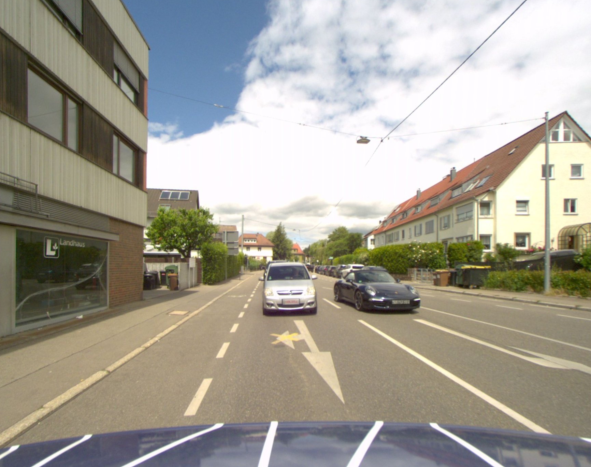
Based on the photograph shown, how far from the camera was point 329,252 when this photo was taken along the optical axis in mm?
67080

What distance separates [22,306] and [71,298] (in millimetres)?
6326

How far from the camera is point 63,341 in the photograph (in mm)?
6037

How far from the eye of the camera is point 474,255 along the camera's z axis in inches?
1063

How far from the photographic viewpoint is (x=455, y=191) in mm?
36614

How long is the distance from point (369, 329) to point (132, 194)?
9475 millimetres

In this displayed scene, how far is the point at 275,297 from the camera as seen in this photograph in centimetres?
928

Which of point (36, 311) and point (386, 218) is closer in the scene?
point (36, 311)

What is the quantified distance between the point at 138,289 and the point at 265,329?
6.80m

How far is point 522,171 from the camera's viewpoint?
28.2 metres

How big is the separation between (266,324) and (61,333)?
4953mm

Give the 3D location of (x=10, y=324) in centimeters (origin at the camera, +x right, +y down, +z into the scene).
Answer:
(-593, 189, 588)

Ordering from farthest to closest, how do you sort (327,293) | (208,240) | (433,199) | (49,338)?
(433,199)
(208,240)
(327,293)
(49,338)

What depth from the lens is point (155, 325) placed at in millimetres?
8025

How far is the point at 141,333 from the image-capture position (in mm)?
7128

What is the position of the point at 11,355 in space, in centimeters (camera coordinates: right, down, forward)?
(-515, 219, 505)

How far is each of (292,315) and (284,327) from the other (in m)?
1.79

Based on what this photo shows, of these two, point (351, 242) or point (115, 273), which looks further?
point (351, 242)

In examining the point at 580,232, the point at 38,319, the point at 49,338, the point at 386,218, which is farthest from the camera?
the point at 386,218

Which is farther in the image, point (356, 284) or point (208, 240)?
point (208, 240)

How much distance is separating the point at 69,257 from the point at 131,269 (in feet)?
9.64

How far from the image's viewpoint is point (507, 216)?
2785 centimetres

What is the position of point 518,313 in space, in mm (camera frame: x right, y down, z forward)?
(7384, 2715, 10703)
